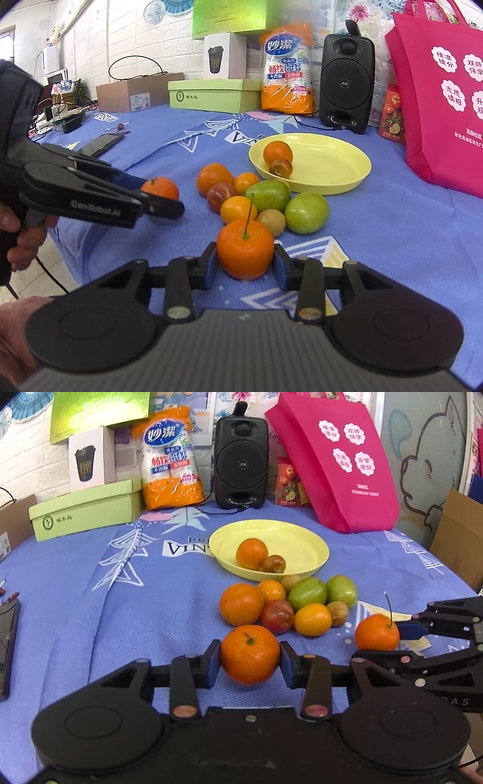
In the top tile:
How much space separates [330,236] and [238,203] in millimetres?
97

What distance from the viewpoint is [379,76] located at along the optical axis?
490 millimetres

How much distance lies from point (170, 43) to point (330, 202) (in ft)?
3.121

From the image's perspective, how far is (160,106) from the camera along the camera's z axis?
745 millimetres

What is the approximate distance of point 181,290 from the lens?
0.070 meters

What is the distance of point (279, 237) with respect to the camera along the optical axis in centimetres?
21.1

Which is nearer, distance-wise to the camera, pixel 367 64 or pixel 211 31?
pixel 367 64

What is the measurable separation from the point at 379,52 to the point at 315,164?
449 millimetres

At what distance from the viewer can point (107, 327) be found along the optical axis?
0.044 m

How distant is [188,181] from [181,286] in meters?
0.240

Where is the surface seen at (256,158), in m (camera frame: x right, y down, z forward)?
(0.020, -0.055, 0.342)

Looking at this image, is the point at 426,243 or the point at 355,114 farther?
the point at 355,114

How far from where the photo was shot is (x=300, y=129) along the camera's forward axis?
485 mm

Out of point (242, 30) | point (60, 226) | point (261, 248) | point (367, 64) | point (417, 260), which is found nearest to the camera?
point (261, 248)

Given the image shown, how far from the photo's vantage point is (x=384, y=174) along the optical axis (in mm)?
321

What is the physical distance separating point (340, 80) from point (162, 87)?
2.110ft

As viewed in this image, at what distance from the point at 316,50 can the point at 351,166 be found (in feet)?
1.407

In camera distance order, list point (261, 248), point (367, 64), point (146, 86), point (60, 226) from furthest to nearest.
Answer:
point (146, 86) → point (367, 64) → point (60, 226) → point (261, 248)

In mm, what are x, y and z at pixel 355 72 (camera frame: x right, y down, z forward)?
(257, -282, 418)

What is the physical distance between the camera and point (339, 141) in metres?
0.383

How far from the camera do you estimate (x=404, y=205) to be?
25.3 cm

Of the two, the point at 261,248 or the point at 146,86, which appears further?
the point at 146,86

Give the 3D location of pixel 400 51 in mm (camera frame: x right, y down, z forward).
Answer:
(356, -326, 340)
